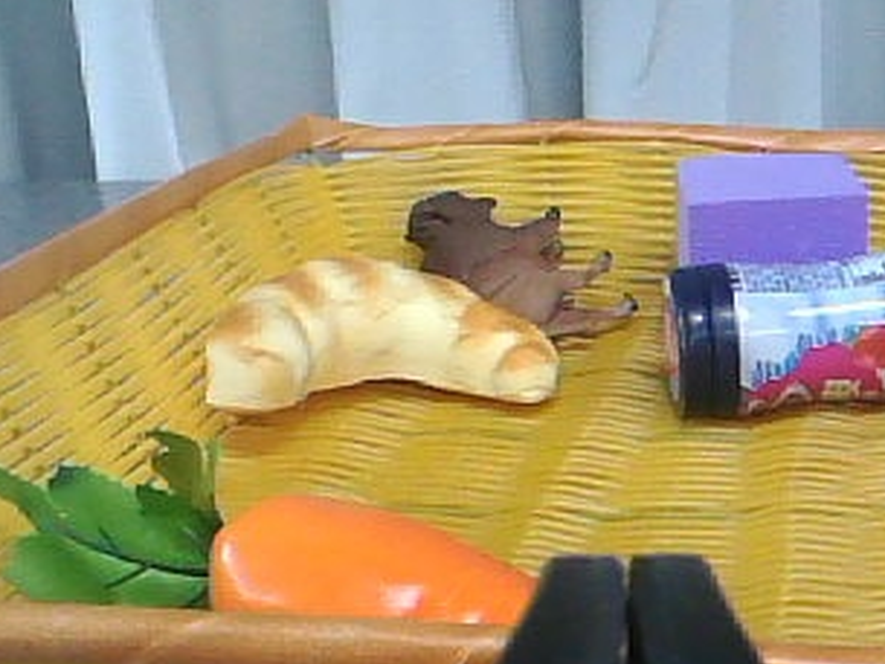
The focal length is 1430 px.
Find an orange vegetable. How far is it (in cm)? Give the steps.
Pixel: (367, 566)
Edge pixels: (213, 551), (517, 568)
Apparent span = sqrt((517 - 213)^2 + (568 - 551)^2) = 304 px
Real span ≈ 6.3 cm
Distance = focal length * real span / apparent span = 1430 * 6.3 / 304 = 29.6 cm
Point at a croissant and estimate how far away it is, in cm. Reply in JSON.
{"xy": [372, 334], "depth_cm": 43.4}
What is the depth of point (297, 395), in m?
0.41
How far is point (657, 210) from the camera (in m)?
0.55
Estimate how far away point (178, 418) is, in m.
0.41
